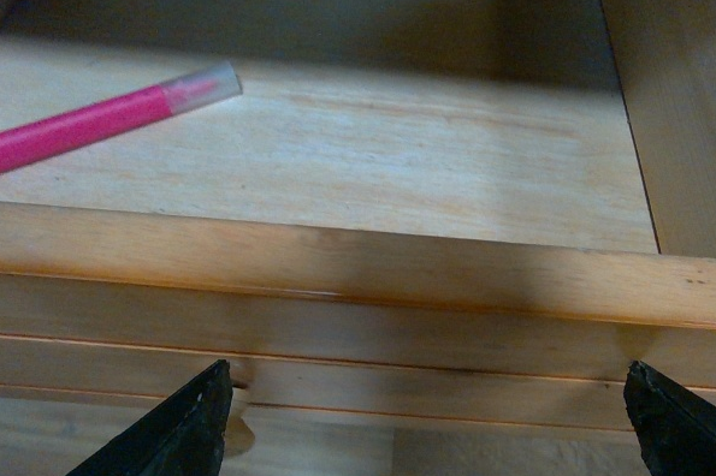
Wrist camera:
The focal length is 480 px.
What's the left-right and up-down distance between where the gripper is pointing and the pink marker at (36,141)?
A: right 15.6 cm, then up 1.3 cm
B: left 15.6 cm, then up 1.3 cm
Answer: B
Straight-line distance, gripper fingertips to the drawer at (474,192)?
A: 13.3 cm
B: 22.0 cm
Answer: A
Would the gripper still be short of the pink marker at (36,141) after advancing 7 cm in the direction it points?
A: Yes
B: No
Answer: A
